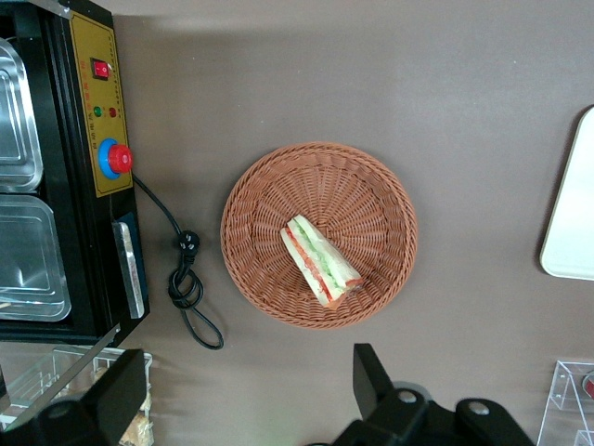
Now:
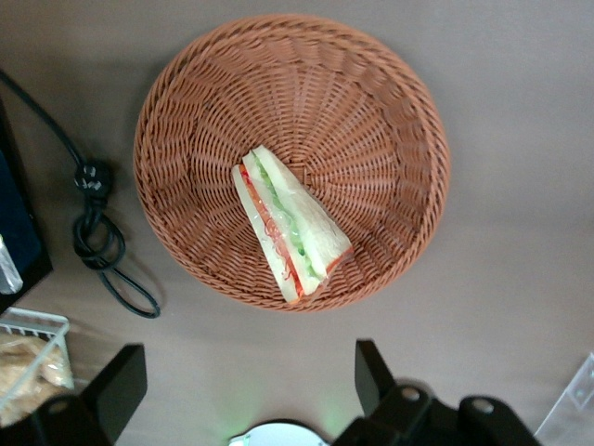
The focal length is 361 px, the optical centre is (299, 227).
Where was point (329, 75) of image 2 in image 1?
[338, 171]
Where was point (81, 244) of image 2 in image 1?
[173, 290]
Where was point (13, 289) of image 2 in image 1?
[139, 316]
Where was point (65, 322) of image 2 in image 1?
[150, 359]
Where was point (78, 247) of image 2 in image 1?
[171, 292]
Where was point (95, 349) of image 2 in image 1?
[168, 382]
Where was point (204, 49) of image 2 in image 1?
[267, 162]
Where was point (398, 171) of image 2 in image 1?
[386, 226]
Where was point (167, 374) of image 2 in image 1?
[224, 403]
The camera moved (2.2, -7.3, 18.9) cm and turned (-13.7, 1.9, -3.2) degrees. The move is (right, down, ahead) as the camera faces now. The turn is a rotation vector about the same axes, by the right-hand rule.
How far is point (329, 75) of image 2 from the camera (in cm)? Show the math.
In image 1: (338, 171)
Lens distortion: small
Without the rotation = (338, 171) rotated by (13.7, -1.9, 3.2) degrees = (334, 80)
Shift in x = 334 - 329 = 5 px, too small to triangulate
Depth ≈ 32.4 cm
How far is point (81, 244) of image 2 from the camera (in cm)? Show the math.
In image 1: (173, 290)
Lens distortion: small
Without the rotation = (173, 290) rotated by (13.7, -1.9, 3.2) degrees = (160, 196)
Shift in x = 160 - 81 = 79 px
Pixels from centre = 160 - 299 = -139 px
Depth = (focal length · move right - pixels from centre · move ahead) / shift = (361 · 2.2 - (-139) · 18.9) / 79 = (794.2 - (-2627.1)) / 79 = 3421.3 / 79 = 43.3 cm
